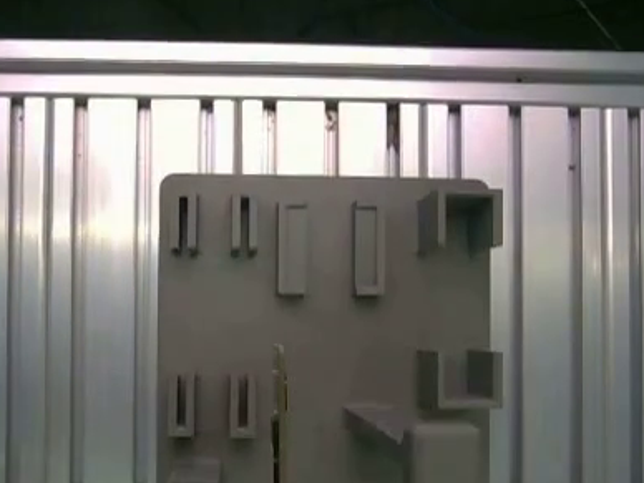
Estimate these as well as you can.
Prompt: The spot at (478, 153) is how far from the camera in millimeters? No need to be exact. Reply in plain English.
Response: Estimated at 446 mm.

Prompt: What's the distance from my viewpoint to the spot at (301, 384) in millimeters? No need to be exact. Reply in plain English.
Response: Around 402 mm.

Prompt: Which is further into the scene, the spot at (578, 123) or the spot at (160, 39)? Reply in plain English.
Response: The spot at (160, 39) is further.

Prompt: the depth at the spot at (402, 375) in millimeters? No need to be exact. Reply in plain English.
Response: Its depth is about 411 mm.

Prompt: From this vantage point, how far off is the spot at (213, 362) in millimeters? No need to be exact. Reply in plain English.
Response: The depth is 395 mm.

Prompt: Are the camera and the spot at (545, 384) less than 800 mm apart?
Response: yes

